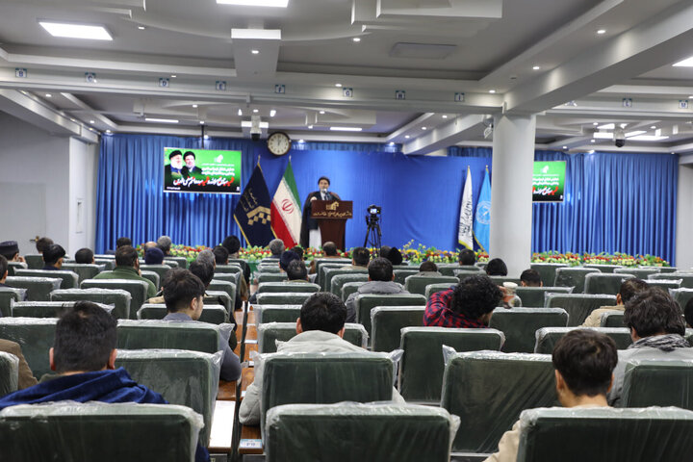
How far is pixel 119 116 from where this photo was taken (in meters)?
14.0

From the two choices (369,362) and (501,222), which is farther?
(501,222)

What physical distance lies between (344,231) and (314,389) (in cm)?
1082

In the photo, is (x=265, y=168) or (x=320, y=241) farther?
(x=265, y=168)

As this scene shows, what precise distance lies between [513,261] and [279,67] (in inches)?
175

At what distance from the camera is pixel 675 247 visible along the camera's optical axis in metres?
17.0

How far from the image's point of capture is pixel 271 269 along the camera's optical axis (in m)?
7.34

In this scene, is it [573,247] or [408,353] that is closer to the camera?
[408,353]

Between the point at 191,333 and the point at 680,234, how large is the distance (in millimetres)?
17102

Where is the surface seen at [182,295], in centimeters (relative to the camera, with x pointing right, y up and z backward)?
(-79, -31, -306)

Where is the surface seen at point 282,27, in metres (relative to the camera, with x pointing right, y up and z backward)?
(-0.71, 2.27, -7.09)

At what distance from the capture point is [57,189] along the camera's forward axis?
13.1 meters

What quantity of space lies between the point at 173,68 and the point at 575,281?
579cm

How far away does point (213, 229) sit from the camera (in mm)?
15547

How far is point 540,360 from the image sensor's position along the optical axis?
2.45 metres

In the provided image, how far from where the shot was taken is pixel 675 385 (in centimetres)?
226

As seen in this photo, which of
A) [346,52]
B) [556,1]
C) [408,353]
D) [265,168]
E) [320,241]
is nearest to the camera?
[408,353]

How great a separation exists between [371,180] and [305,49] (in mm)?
7820

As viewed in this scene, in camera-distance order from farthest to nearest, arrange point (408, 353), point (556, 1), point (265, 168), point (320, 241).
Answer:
point (265, 168), point (320, 241), point (556, 1), point (408, 353)

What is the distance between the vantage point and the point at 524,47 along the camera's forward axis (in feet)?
24.8

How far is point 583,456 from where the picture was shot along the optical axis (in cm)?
153

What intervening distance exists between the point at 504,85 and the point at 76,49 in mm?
5704

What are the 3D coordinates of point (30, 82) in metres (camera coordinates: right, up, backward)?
(-4.13, 1.94, -8.31)
